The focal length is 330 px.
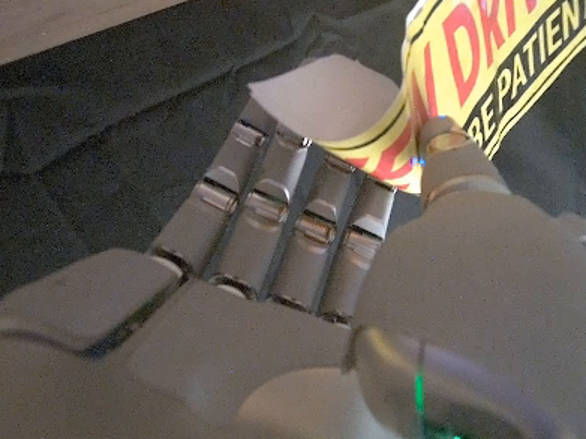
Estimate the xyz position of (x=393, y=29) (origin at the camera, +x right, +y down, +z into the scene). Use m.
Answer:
(0.136, -0.235, 0.444)

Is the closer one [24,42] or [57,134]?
[24,42]

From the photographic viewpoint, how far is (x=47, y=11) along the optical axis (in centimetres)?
28.2

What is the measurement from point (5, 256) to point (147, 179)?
0.646 ft

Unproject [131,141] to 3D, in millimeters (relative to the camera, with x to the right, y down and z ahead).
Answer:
(-198, -89, 427)

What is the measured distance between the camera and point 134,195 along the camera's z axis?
447 millimetres

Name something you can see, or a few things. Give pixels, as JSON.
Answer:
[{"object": "sticker", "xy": [508, 35]}]

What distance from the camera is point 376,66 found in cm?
45.3

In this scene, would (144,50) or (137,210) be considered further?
(137,210)

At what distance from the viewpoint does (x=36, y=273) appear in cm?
45.4

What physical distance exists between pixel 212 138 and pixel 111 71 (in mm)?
128

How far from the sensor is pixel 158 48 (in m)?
0.403

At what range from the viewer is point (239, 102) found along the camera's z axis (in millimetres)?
435

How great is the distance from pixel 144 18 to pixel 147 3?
5.2cm

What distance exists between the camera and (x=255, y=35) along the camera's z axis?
0.416 meters

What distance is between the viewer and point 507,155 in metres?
0.533

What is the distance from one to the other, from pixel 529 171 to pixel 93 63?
2.155 ft
